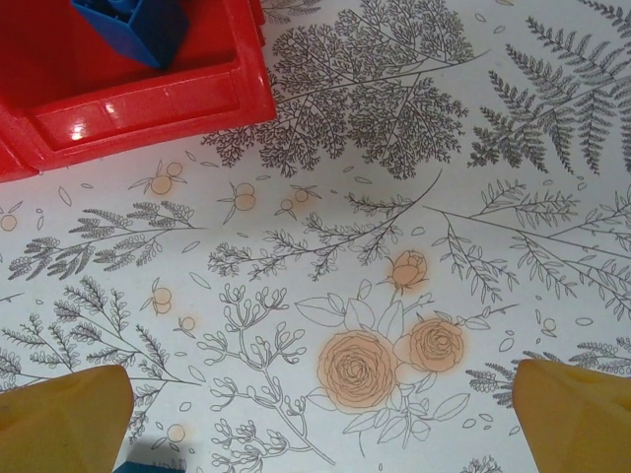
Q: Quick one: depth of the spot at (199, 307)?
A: 0.201m
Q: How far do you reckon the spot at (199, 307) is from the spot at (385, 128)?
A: 0.137m
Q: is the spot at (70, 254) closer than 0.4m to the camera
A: Yes
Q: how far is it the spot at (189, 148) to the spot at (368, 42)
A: 0.115m
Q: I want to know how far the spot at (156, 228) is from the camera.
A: 0.208m
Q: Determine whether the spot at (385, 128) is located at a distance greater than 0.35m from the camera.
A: No
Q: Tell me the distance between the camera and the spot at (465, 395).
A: 0.187m
